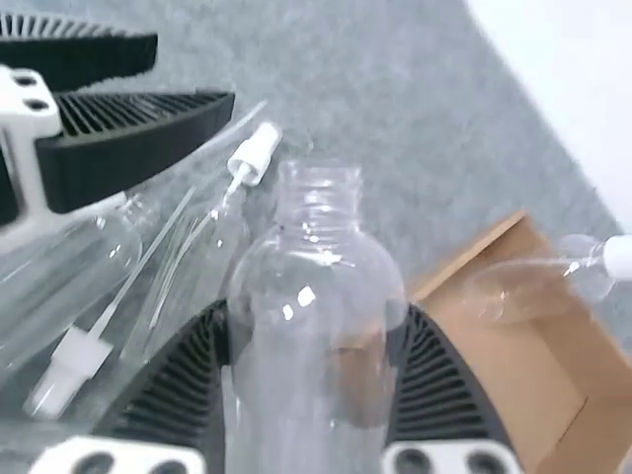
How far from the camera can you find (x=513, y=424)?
31.9 cm

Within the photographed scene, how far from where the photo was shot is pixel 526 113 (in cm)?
44.2

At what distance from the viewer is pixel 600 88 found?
0.419 metres

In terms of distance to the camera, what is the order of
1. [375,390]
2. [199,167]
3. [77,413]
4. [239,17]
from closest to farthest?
[375,390], [77,413], [199,167], [239,17]

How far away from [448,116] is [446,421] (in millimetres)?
358

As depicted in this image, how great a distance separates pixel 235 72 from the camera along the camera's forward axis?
0.344 metres

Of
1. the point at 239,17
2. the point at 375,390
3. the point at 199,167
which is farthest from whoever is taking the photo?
the point at 239,17

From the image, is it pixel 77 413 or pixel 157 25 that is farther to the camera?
pixel 157 25

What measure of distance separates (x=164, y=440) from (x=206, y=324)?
0.037m

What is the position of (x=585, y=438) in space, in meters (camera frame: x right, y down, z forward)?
(0.186, 0.144, 0.320)

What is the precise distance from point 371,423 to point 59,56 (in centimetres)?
15.7

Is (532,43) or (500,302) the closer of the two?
(500,302)

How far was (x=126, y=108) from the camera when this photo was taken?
5.50 inches

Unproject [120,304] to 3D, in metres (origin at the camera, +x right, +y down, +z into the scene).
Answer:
(-0.114, 0.037, 0.249)

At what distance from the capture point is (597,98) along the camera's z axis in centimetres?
42.4

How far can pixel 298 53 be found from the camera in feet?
1.219

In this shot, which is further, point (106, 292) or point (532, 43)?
point (532, 43)

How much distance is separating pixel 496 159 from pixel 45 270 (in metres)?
0.357

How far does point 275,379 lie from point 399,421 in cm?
3.7

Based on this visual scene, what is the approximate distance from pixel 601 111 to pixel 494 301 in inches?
9.31

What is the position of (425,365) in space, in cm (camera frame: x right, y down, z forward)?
(2.4, 3.1, 10.6)

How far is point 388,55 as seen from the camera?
0.404m

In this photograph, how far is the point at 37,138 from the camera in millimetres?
114
